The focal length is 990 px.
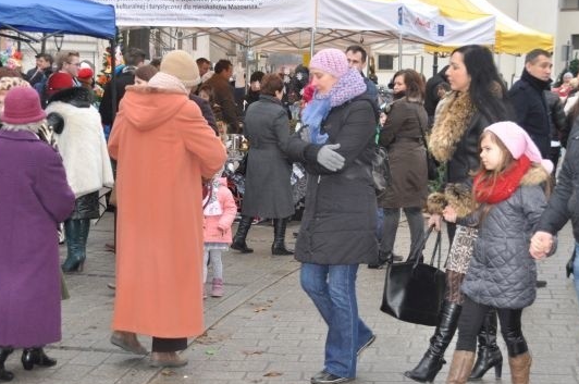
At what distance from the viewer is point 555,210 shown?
459 centimetres

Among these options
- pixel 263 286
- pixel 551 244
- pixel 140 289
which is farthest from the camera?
pixel 263 286

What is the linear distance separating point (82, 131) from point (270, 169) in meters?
1.90

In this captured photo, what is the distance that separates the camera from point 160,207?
5750 millimetres

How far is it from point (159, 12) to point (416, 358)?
254 inches

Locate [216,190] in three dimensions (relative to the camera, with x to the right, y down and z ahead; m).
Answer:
(-0.58, -0.01, 7.79)

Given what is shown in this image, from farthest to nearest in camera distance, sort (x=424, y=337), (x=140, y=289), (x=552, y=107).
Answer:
1. (x=552, y=107)
2. (x=424, y=337)
3. (x=140, y=289)

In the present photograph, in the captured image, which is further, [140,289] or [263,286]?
[263,286]

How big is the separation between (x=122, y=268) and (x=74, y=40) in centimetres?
4369

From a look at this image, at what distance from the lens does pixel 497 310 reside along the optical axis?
5116 mm

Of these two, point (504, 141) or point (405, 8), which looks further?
point (405, 8)

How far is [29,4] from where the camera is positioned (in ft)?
27.4

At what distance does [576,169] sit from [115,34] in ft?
19.3

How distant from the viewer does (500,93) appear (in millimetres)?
5639

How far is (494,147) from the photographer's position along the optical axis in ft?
16.2

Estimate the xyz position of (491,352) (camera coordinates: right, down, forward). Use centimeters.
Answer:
(119, 95, 581)

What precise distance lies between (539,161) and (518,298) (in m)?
0.71

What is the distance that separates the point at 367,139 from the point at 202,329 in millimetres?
1582

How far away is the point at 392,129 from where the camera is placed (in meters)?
9.54

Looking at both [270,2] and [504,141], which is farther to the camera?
[270,2]

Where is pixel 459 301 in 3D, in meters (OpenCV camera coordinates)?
(0.93, 0.60, 5.40)

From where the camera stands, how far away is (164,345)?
597 cm

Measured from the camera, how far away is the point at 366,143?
5.39 metres
